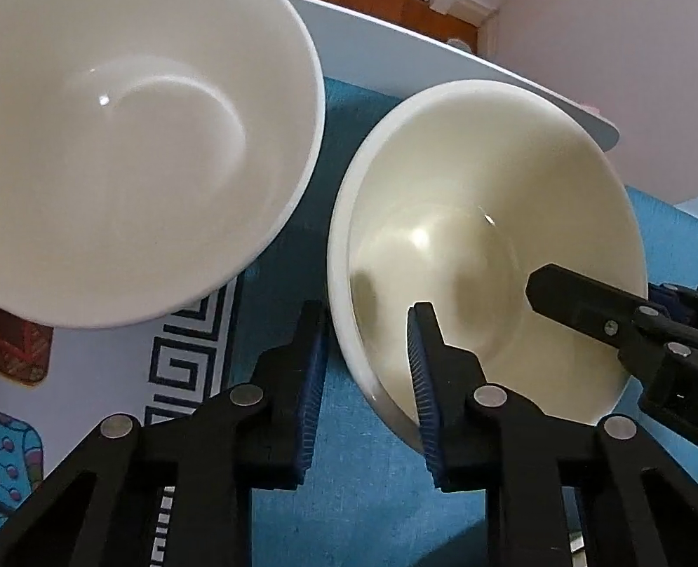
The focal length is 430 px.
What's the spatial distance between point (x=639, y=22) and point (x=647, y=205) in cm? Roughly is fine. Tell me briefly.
Estimated: 58 cm.
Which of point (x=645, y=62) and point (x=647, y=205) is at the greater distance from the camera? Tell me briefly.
Point (x=645, y=62) is more distant.
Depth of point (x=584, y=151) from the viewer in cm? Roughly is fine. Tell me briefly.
Roughly 14 cm from the viewpoint.
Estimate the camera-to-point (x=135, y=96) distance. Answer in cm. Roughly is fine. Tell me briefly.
About 13 cm.
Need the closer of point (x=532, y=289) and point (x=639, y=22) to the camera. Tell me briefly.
Point (x=532, y=289) is nearer.
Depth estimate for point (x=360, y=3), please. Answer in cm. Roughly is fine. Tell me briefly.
109 cm, roughly.
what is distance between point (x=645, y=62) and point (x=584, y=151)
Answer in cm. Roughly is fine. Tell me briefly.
Around 62 cm, point to point.
